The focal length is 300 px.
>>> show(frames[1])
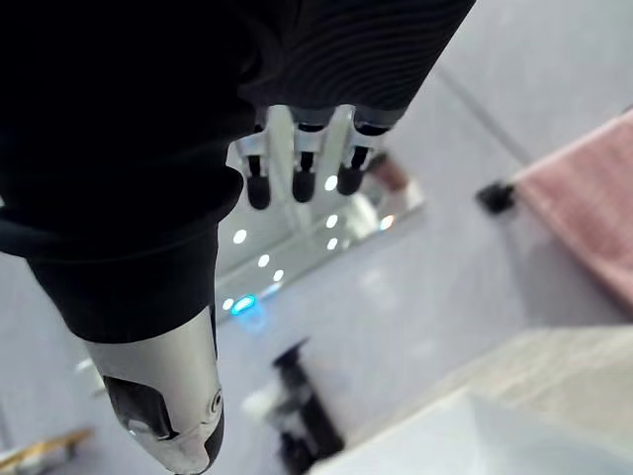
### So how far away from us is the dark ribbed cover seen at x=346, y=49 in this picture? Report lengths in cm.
about 5.3 centimetres

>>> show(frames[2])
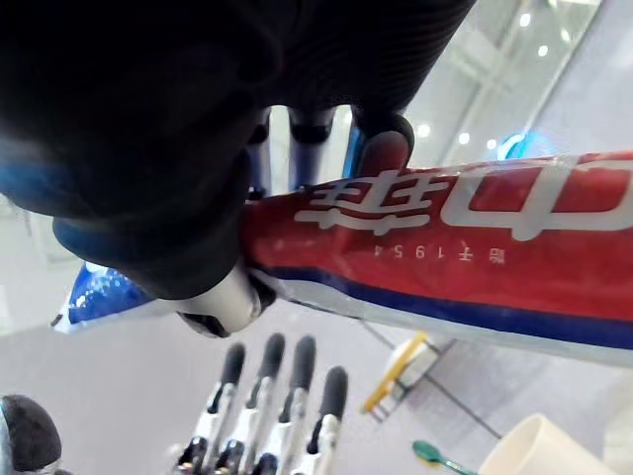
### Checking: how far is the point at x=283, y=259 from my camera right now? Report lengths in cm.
about 8.4 centimetres

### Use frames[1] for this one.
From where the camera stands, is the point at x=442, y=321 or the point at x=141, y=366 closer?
the point at x=141, y=366

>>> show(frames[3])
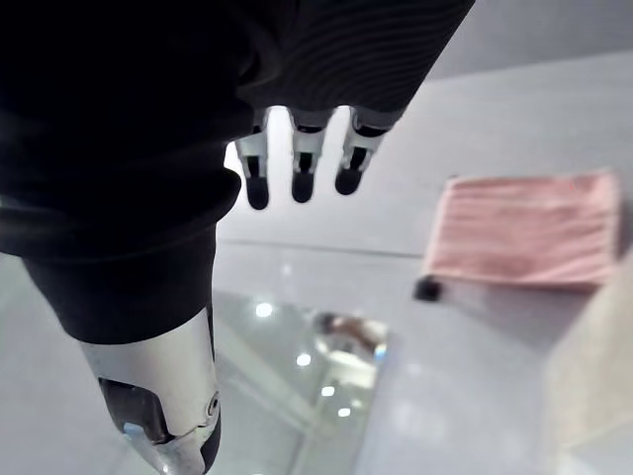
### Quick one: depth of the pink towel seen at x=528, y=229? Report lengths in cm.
about 67.7 centimetres

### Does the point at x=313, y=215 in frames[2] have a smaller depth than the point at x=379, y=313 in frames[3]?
yes

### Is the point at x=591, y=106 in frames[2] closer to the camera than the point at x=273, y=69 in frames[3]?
no

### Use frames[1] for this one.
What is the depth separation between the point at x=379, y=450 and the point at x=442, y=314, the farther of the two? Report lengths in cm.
about 14.1 centimetres

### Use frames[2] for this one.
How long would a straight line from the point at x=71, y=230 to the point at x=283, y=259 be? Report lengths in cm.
about 5.0 centimetres

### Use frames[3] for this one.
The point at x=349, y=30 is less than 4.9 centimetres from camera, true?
no

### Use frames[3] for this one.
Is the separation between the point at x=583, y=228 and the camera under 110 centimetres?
yes

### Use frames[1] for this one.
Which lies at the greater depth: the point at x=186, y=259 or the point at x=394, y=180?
the point at x=394, y=180

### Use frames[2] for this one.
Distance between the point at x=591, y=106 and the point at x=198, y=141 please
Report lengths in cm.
about 56.8 centimetres

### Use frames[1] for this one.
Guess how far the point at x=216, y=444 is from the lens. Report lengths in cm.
about 15.3 centimetres

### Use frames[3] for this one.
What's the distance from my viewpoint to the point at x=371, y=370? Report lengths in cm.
about 68.3 centimetres

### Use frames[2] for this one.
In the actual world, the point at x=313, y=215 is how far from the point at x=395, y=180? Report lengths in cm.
about 2.5 centimetres

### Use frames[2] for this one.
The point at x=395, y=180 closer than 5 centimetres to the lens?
no

